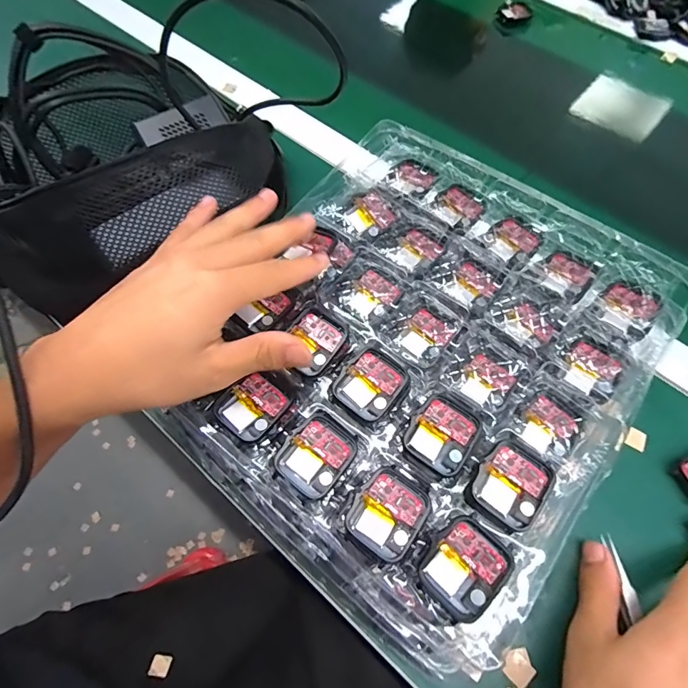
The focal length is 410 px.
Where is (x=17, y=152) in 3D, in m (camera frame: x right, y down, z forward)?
(-0.259, -0.152, 0.328)

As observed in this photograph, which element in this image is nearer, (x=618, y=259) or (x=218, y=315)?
(x=218, y=315)

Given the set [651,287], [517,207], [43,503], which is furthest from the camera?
[43,503]

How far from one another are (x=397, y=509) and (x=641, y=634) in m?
0.154

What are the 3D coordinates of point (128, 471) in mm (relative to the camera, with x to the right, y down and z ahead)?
(-521, 308, 999)

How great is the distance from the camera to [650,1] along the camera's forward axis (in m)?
0.568

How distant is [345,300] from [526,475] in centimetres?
16.3

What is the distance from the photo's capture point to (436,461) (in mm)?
244

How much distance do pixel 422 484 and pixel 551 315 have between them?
15.7cm

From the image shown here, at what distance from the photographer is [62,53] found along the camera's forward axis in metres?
0.361

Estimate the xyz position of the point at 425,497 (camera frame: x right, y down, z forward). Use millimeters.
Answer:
(47, 88, 236)

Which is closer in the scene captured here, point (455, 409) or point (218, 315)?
point (218, 315)

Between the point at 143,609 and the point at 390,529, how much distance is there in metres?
0.326

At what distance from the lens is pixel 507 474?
239mm

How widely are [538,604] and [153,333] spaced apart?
304 millimetres

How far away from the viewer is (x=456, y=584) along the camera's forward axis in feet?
0.710

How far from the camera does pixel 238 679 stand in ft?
1.198

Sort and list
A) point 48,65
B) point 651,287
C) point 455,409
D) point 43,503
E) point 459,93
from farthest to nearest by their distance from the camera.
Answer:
point 459,93
point 43,503
point 48,65
point 651,287
point 455,409

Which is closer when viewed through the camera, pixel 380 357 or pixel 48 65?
pixel 380 357

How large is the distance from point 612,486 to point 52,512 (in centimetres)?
110.3

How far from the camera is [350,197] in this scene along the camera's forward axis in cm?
33.6

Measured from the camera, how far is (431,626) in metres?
0.222

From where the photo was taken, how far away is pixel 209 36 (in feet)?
1.790
